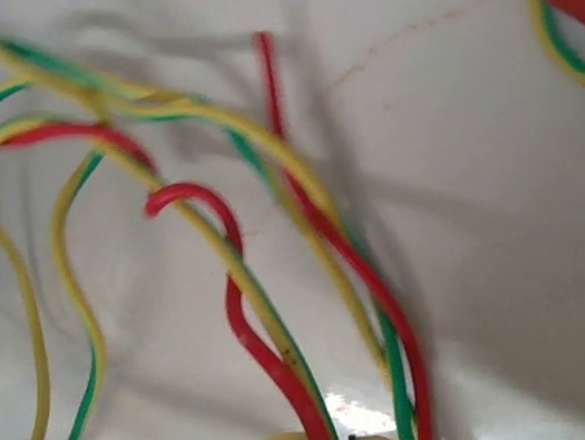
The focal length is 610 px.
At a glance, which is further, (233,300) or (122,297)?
(122,297)

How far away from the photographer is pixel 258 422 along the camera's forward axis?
136 mm

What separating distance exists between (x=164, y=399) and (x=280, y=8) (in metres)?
0.10

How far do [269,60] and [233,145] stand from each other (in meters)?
0.02

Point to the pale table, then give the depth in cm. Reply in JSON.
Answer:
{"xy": [516, 199], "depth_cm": 9.7}

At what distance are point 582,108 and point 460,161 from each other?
2.1 centimetres

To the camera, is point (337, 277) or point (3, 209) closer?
point (337, 277)

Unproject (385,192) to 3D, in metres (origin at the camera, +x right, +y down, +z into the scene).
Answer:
(0.017, -0.005, 0.110)

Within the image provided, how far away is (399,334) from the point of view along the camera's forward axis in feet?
0.36

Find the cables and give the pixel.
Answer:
[130,169]

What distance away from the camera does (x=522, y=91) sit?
3.69 inches

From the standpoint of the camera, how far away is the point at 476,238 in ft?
0.33

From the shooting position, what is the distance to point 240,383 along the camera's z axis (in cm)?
13.7

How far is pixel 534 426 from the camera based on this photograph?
0.10 meters

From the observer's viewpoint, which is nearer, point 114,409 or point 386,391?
point 386,391

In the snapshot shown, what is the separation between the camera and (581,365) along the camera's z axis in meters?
0.10

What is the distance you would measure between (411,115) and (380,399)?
0.06m

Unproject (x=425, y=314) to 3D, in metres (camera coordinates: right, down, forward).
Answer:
(0.024, 0.017, 0.109)

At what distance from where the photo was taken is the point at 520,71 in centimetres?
9.4
